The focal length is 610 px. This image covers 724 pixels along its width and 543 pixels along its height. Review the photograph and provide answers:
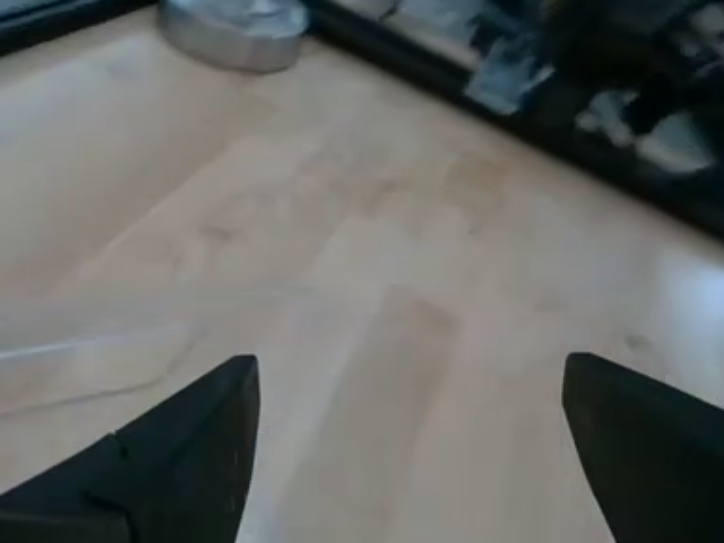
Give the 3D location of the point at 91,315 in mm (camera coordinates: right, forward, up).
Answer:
(-126, 284, -20)

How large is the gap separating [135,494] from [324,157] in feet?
1.317

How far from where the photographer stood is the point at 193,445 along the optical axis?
7.5 cm

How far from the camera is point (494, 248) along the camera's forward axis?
44.0 centimetres

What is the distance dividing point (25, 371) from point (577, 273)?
36.4cm

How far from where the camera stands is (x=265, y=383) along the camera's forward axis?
29.0 cm

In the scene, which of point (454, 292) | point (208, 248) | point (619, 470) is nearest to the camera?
point (619, 470)

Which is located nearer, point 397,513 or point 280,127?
point 397,513

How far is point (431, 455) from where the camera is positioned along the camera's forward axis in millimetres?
293

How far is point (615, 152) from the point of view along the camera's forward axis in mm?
592

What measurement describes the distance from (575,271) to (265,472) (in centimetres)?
29.3

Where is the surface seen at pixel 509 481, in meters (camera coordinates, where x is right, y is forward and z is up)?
(0.071, 0.298, -0.102)

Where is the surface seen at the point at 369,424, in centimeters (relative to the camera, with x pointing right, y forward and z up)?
(0.4, 29.4, -7.3)

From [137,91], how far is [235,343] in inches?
8.99

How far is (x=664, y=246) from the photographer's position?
1.754 ft

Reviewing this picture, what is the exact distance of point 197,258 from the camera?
13.14 inches

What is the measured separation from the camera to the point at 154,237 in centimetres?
33.3

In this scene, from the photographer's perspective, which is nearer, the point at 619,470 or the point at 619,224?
the point at 619,470

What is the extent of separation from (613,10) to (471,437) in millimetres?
395

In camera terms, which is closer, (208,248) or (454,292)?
(208,248)

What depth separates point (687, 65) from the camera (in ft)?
0.904

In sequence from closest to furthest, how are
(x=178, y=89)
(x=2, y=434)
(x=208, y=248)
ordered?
1. (x=2, y=434)
2. (x=208, y=248)
3. (x=178, y=89)

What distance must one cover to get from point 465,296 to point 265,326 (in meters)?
0.138
